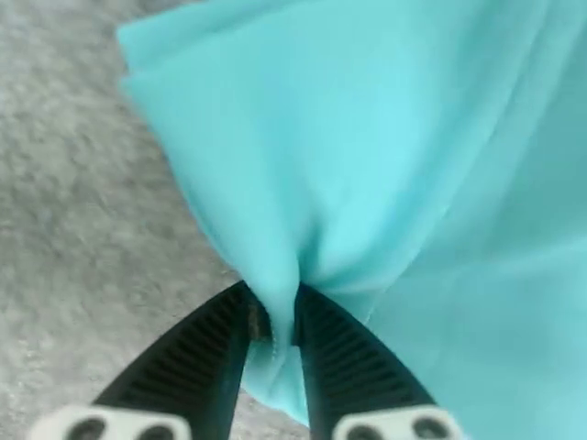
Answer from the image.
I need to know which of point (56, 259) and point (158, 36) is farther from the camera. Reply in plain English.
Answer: Farther: point (56, 259)
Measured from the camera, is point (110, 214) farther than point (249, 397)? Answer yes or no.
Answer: No
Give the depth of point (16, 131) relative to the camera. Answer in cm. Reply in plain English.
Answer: About 9.9 cm from the camera.
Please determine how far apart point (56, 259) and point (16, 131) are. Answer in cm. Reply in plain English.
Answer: My estimate is 3.9 cm.
